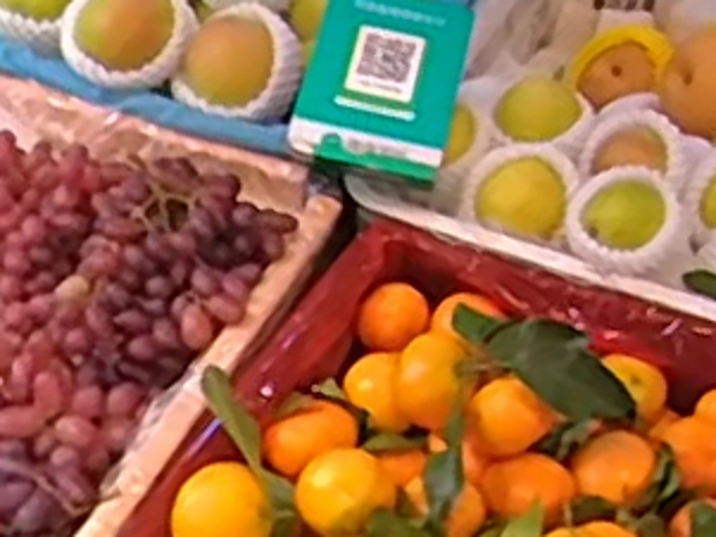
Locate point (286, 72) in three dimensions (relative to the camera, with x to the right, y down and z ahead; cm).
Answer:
(-5.3, -14.6, 102.2)

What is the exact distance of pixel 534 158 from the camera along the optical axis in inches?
38.95

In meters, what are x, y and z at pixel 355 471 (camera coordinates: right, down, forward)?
(-0.001, 0.118, 0.807)

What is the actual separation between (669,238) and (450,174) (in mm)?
165

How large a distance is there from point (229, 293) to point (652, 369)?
0.290 m

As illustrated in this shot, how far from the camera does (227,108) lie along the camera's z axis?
1027 mm

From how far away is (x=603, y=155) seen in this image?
996 mm

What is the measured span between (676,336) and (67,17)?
0.513 m

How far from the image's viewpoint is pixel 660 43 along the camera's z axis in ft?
4.009

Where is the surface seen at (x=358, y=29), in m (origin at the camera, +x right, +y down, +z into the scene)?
(0.000, -0.176, 1.008)

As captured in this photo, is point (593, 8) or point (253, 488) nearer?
point (253, 488)

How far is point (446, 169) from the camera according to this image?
0.995 metres

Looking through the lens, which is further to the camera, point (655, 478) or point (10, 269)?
point (10, 269)

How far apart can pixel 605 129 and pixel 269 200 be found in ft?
0.834

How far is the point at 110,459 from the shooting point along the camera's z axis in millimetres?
874

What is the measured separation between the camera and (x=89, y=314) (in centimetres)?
90.5

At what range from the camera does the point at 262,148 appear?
101.4 cm

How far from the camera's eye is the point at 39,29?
1070 mm

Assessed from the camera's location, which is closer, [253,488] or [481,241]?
[253,488]

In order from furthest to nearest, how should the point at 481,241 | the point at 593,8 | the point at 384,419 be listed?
1. the point at 593,8
2. the point at 481,241
3. the point at 384,419

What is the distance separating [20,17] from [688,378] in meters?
0.580

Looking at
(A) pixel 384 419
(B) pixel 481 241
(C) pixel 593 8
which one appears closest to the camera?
(A) pixel 384 419

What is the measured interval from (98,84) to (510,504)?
1.488ft
